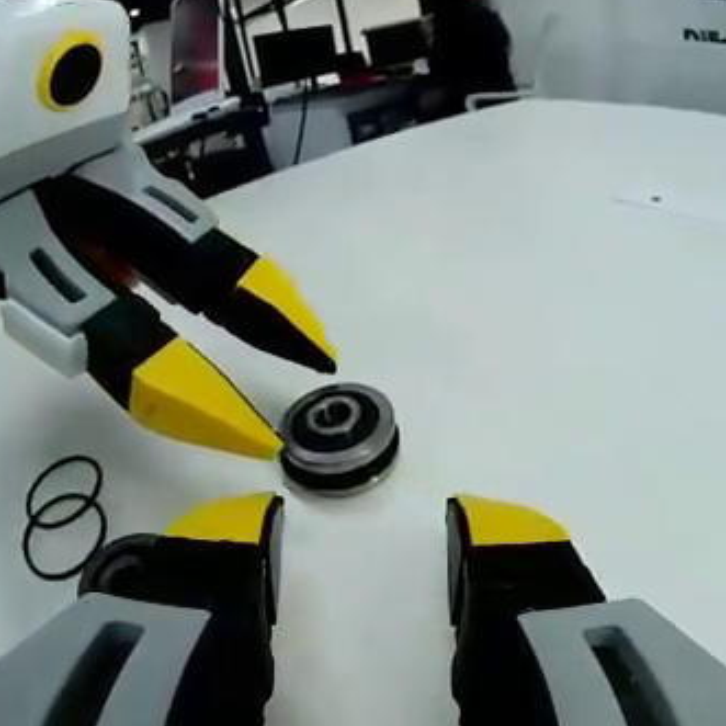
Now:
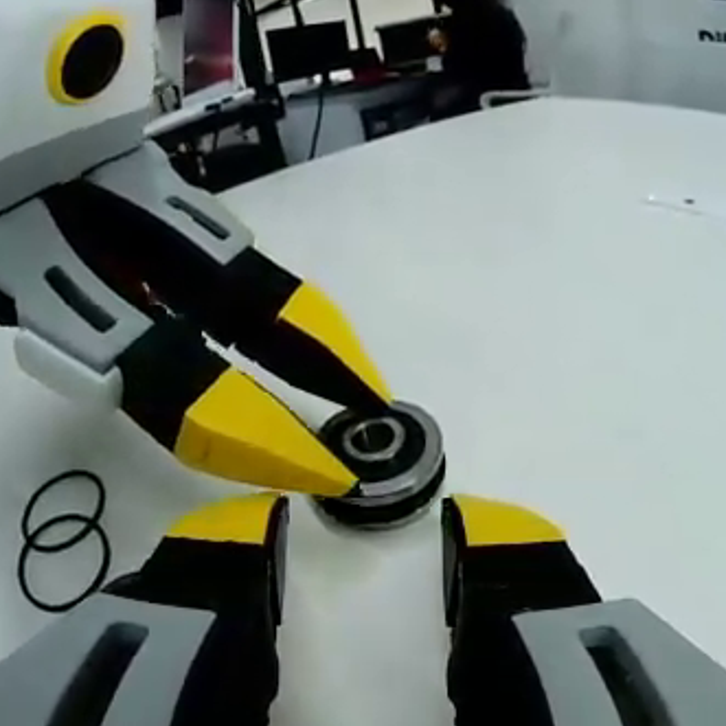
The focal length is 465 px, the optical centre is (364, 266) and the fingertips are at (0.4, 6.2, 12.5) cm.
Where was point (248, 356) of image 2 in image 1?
[215, 322]
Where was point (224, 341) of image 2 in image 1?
[194, 310]
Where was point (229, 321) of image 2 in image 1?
[196, 292]
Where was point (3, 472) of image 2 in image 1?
[6, 454]
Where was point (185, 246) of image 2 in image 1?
[159, 228]
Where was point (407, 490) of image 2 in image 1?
[360, 459]
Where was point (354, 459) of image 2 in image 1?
[315, 433]
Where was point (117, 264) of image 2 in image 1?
[102, 250]
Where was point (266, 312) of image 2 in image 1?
[228, 283]
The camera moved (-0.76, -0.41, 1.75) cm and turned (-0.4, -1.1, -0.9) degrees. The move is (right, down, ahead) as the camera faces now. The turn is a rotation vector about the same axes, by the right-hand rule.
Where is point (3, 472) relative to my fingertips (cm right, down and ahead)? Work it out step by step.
In image 1: (6, 454)
Lens distortion: too large to triangulate
Depth by eye ≈ 15.6 cm
Right of the camera ≈ -17.3 cm
Down from the camera ≈ 9.9 cm
Offset = (right, down, depth) - fingertips = (-17.3, 9.9, 15.6) - (0.4, 6.2, 12.5) = (-17.7, 3.7, 3.1) cm
Between the fingers? no
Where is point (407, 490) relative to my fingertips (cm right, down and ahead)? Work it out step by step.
In image 1: (360, 459)
Lens distortion: too large to triangulate
Depth by eye ≈ 12.2 cm
Right of the camera ≈ 1.2 cm
Down from the camera ≈ 6.4 cm
Offset = (right, down, depth) - fingertips = (1.2, 6.4, 12.2) - (0.4, 6.2, 12.5) = (0.8, 0.2, -0.3) cm
Between the fingers? yes
